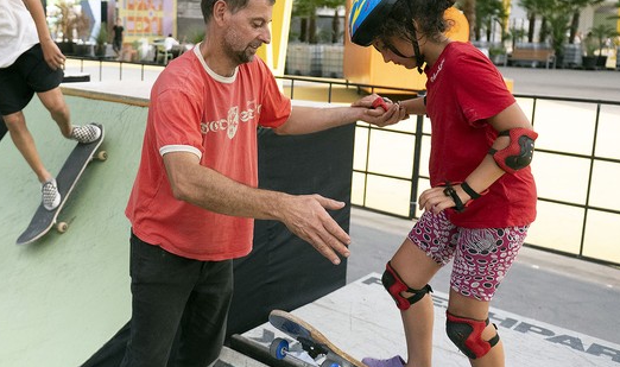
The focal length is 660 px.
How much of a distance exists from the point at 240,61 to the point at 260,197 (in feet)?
2.03

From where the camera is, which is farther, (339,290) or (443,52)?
(339,290)

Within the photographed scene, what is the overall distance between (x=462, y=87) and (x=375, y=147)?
9337mm

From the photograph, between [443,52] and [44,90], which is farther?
[44,90]

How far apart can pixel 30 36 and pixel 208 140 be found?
8.50 feet

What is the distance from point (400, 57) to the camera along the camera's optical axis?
238cm

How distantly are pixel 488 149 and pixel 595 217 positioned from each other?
5.87 meters

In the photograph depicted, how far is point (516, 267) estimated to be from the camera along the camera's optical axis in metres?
5.47

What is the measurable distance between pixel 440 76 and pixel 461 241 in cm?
60

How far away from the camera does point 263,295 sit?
12.7ft

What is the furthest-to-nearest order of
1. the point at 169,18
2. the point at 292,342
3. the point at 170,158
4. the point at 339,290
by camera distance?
the point at 169,18 > the point at 339,290 > the point at 292,342 > the point at 170,158

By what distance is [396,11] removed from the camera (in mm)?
2279

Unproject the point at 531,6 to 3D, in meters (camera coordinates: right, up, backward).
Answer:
(12.38, 9.88, -37.20)

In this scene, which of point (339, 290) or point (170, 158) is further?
point (339, 290)

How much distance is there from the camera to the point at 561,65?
35.5 m

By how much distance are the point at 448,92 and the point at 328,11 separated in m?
29.9

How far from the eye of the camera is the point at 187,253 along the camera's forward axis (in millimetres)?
2364

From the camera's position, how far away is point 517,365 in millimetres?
3173

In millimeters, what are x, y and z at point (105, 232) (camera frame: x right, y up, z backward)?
(-1248, -297, -4008)

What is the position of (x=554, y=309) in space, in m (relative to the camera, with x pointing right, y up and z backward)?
(1.71, -0.88, -4.58)

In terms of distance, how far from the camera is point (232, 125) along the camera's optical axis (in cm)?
240

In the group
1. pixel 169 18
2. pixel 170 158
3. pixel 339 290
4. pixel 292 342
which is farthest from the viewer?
pixel 169 18

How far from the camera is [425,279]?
2614 millimetres
